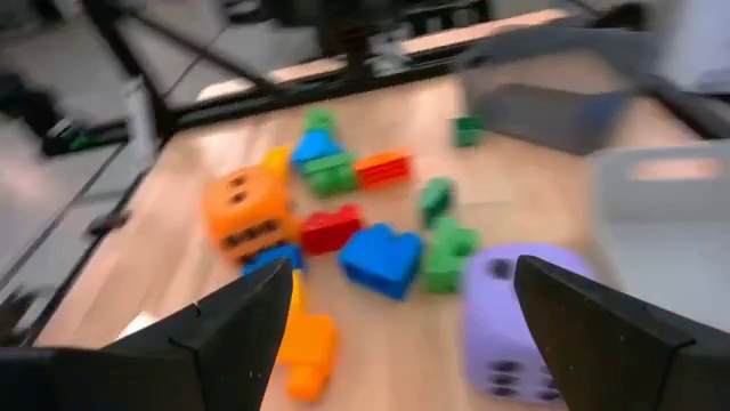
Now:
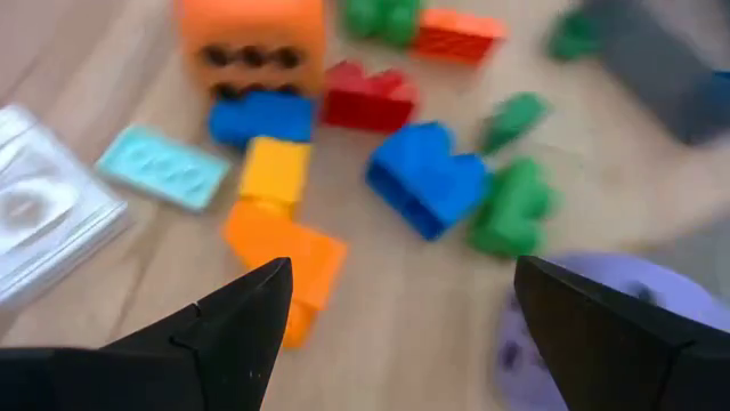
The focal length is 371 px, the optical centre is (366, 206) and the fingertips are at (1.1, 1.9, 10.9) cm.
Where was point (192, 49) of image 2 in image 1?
[218, 242]
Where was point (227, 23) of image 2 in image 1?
[230, 220]
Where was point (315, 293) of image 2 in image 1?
[317, 355]
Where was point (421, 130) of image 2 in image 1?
[366, 232]
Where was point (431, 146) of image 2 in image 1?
[375, 239]
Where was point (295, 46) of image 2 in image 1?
[272, 217]
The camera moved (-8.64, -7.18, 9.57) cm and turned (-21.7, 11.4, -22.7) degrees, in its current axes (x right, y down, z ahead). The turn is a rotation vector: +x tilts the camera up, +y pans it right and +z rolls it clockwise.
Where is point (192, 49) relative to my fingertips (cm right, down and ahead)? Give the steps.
Match in image 1: (218, 242)
Lens distortion: small
With the camera's turn undone = (218, 242) rotated by (21.7, -11.4, 22.7) degrees = (138, 8)
Disparity in x = 138 − 192 = -54 px
Pixels from centre = 138 − 366 = -228 px
Depth = (focal length × move right − pixels from centre × move ahead) / disparity = (371 × (-8.64) − (-228) × 9.57) / (-54) = (-3205.44 − (-2181.96)) / (-54) = -1023.48 / (-54) = 19.0 cm
Right of the camera ≈ -9.1 cm
Down from the camera ≈ -8.2 cm
From the fingertips = (right, down, depth) − fingertips = (-9.1, -8.2, 19.0) − (1.1, 1.9, 10.9) = (-10.2, -10.1, 8.1) cm
Between the fingers? no
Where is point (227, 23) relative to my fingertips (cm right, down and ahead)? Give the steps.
Match in image 1: (230, 220)
Lens distortion: small
With the camera's turn undone = (230, 220) rotated by (21.7, -11.4, 22.7) degrees = (159, -13)
Disparity in x = 159 − 227 = -68 px
Pixels from centre = 159 − 366 = -207 px
Depth = (focal length × move right − pixels from centre × move ahead) / disparity = (371 × (-8.64) − (-207) × 9.57) / (-68) = (-3205.44 − (-1980.99)) / (-68) = -1224.45 / (-68) = 18.0 cm
Right of the camera = (x − centre x) × depth / focal length = (227 − 366) × 18.0 / 371 = -6.7 cm
Down from the camera = (y − centre y) × depth / focal length = (23 − 206) × 18.0 / 371 = -8.9 cm
From the fingertips = (right, down, depth) − fingertips = (-6.7, -8.9, 18.0) − (1.1, 1.9, 10.9) = (-7.8, -10.8, 7.1) cm
Between the fingers? no
